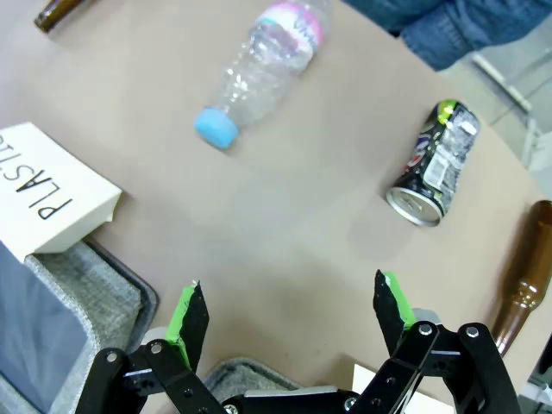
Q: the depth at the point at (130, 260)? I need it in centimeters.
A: Somewhere near 23.8 centimeters.
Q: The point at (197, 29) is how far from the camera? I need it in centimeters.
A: That's 26.5 centimeters.
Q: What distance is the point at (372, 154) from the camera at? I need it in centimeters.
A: Estimated at 27.3 centimeters.
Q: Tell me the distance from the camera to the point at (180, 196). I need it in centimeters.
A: Looks like 24.8 centimeters.
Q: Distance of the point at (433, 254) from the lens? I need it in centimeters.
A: It's 27.1 centimeters away.
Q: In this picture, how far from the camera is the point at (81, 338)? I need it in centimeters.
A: 22.1 centimeters or so.
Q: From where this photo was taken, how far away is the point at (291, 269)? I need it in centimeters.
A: 25.3 centimeters.
